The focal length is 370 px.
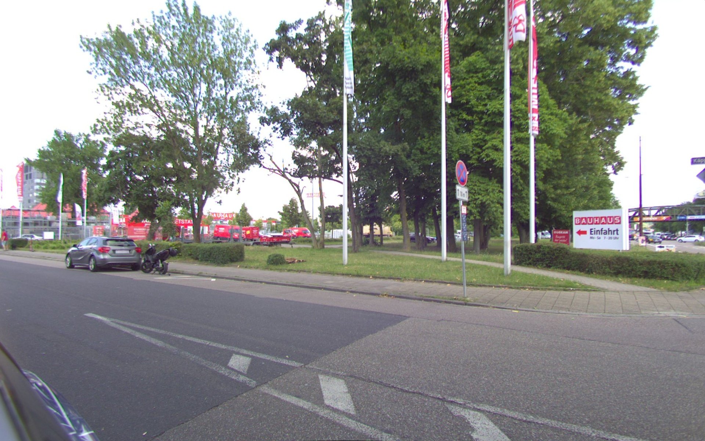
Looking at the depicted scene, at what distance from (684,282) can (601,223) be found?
9.68 meters

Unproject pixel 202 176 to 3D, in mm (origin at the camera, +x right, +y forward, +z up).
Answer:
(-11826, 30065, 3370)

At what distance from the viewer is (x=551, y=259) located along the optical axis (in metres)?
13.7

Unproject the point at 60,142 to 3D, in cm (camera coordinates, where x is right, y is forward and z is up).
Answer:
(-5744, 7354, 1508)

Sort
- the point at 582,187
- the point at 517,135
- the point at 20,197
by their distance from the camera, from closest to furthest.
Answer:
1. the point at 517,135
2. the point at 582,187
3. the point at 20,197

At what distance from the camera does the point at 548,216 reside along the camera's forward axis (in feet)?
79.8

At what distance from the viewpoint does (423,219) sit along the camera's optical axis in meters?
25.8

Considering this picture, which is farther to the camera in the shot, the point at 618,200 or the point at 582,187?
the point at 618,200

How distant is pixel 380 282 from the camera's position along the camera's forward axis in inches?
448

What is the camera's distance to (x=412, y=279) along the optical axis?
36.9 ft

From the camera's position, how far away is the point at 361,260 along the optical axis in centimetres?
1827

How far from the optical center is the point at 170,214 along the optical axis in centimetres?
2740

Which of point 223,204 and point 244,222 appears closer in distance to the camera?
point 223,204

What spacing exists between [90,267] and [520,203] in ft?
73.1

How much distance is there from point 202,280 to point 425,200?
15.9 m

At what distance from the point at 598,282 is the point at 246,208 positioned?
5893cm

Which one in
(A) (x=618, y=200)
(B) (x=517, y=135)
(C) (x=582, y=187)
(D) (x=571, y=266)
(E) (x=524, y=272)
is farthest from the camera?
(A) (x=618, y=200)

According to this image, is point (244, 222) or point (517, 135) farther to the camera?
point (244, 222)

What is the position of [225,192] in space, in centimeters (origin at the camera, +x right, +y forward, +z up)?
(-1010, 3043, 221)

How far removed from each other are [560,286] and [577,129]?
17133 mm

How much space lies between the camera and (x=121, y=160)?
34.5 meters

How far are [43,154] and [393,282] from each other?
3587 inches

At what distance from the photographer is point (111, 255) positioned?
14.7 metres
